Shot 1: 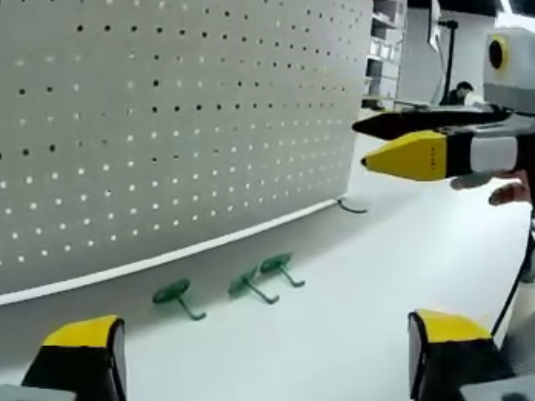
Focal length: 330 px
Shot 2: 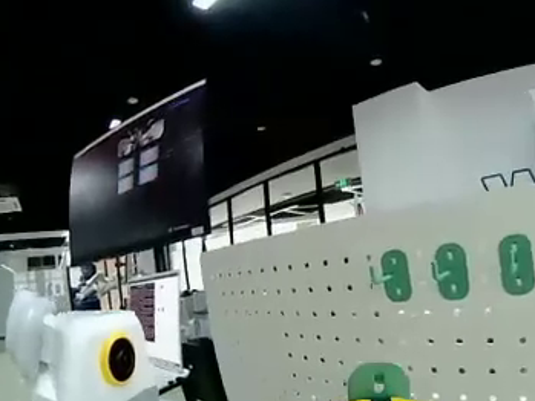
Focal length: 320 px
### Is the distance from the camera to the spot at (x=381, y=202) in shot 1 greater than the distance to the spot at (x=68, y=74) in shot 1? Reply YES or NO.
YES

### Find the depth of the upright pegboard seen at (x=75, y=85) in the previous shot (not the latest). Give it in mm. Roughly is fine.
About 233mm

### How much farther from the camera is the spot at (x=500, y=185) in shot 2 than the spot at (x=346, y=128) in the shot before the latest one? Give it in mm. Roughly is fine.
1533mm

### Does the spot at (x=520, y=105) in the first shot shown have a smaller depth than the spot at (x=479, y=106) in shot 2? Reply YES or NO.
YES

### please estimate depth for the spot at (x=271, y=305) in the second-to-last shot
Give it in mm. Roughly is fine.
About 329mm

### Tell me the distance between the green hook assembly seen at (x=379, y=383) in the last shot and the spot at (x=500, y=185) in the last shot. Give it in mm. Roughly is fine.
About 2630mm

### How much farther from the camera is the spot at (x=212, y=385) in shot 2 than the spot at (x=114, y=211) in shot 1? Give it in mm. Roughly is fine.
1973mm

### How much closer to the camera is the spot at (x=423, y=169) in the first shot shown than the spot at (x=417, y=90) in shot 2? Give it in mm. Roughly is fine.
2468mm

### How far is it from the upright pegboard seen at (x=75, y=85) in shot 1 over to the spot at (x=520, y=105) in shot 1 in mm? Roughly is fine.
About 350mm

